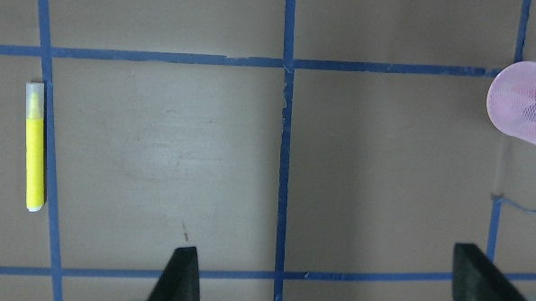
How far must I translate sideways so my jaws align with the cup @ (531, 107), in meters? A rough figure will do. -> For the cup @ (531, 107): 0.21 m to the right.
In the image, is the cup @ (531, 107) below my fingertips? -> No.
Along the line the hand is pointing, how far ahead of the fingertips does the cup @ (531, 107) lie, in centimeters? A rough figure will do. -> 23 cm.
